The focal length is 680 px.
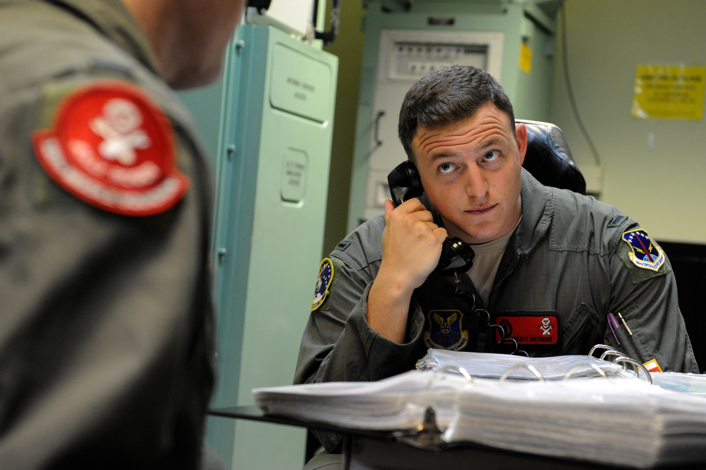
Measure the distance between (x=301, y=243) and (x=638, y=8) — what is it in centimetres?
203

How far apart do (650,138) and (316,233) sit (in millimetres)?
1739

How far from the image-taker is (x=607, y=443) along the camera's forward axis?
22.2 inches

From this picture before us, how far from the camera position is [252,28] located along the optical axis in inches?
87.9

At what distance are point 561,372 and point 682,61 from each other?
9.21 feet

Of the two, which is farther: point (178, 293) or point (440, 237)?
point (440, 237)

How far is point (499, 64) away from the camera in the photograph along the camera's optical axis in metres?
2.85

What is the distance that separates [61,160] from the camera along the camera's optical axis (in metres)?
0.36

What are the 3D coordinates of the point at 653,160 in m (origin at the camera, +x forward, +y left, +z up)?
(3.20, -1.42, 0.35)

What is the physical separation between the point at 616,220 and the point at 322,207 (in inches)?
54.1

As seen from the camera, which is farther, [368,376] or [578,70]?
[578,70]

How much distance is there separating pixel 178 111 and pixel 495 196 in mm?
969

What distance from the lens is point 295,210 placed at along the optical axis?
2430 mm

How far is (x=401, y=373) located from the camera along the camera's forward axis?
1146mm

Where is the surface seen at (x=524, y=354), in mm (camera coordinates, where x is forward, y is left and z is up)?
(1256, -316, -221)

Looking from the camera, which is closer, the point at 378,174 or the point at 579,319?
the point at 579,319

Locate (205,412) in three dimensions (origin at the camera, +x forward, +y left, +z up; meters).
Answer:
(0.46, 0.10, -0.12)

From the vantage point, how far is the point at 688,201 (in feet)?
10.3

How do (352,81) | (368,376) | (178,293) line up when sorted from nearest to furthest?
(178,293) < (368,376) < (352,81)

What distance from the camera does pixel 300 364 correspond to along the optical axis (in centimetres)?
125

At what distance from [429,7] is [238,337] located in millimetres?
1693

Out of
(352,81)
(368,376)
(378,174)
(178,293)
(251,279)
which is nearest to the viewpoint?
(178,293)

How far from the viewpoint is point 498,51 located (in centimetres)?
285
